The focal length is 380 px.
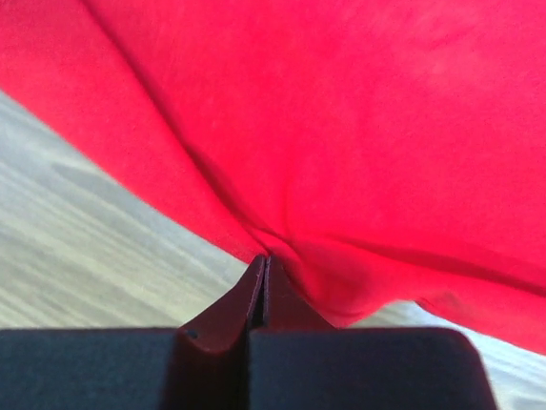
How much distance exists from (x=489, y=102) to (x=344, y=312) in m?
0.093

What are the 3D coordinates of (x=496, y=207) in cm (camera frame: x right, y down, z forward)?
(8.1, 0.1, 13.2)

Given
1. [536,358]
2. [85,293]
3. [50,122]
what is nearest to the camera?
[536,358]

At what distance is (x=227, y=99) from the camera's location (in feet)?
0.483

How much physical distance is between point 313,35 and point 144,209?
10.0 centimetres

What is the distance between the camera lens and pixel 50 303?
192mm

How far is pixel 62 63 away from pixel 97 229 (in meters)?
0.072

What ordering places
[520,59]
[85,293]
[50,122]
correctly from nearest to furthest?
[520,59]
[50,122]
[85,293]

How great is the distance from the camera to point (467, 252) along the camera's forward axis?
0.138 m

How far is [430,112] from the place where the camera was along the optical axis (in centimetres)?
13.1

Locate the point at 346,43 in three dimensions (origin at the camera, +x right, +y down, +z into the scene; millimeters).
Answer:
(25, -56, 130)

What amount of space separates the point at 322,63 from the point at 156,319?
0.137 metres

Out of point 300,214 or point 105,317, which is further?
point 105,317

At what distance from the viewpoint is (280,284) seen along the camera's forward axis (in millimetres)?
112

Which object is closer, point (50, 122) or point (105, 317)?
point (50, 122)

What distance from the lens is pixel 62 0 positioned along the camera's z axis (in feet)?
0.493

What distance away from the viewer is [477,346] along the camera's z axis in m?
0.146

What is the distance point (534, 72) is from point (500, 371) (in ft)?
0.372

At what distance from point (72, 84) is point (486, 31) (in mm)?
156

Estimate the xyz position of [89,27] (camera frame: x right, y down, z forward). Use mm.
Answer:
(-73, -71, 151)

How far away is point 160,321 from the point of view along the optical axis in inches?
7.04

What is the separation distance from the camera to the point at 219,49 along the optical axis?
141 mm

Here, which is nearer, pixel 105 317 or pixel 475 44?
pixel 475 44
